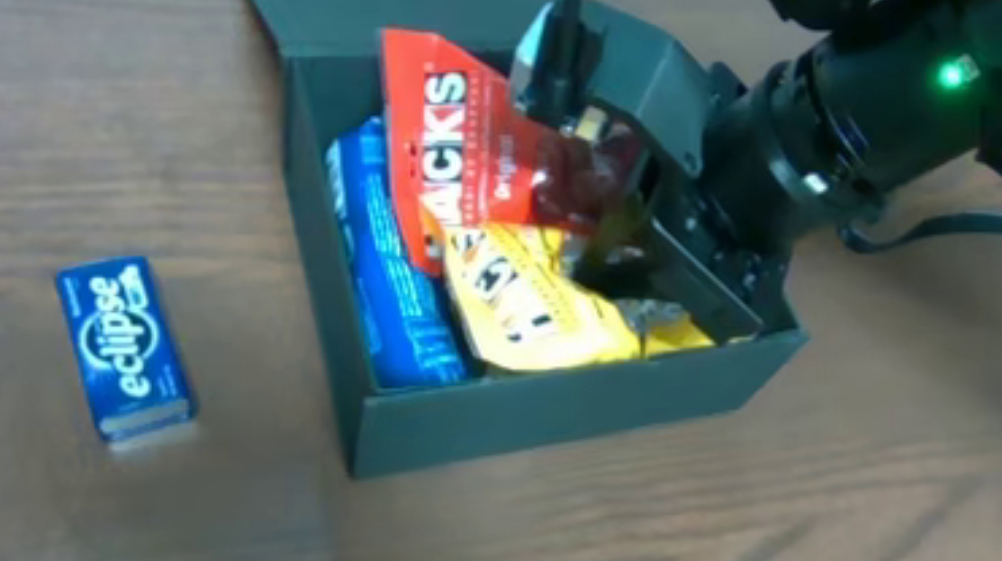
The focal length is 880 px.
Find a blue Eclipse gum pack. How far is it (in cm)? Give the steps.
Pixel: (120, 341)
Edges: (76, 359), (169, 333)
Size in pixels = sqrt((169 - 76)^2 + (359 - 333)^2) = 97 px
Real size ≈ 3.8 cm
Depth = focal length * real size / size in pixels = 880 * 3.8 / 97 = 34.5 cm
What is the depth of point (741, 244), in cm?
33.5
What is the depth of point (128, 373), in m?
0.367
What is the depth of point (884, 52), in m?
0.281
